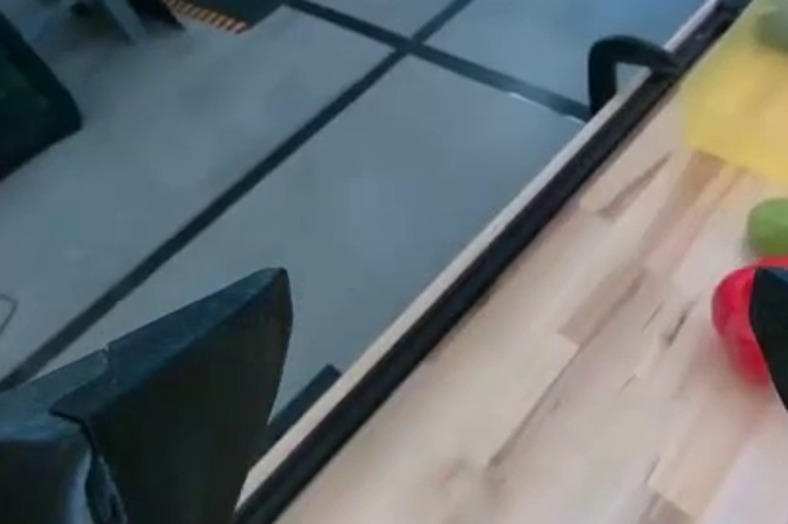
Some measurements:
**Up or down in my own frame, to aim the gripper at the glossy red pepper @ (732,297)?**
Down.

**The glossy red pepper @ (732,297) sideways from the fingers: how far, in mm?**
171mm to the right.

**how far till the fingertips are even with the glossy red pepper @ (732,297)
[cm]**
Approx. 28.0cm.

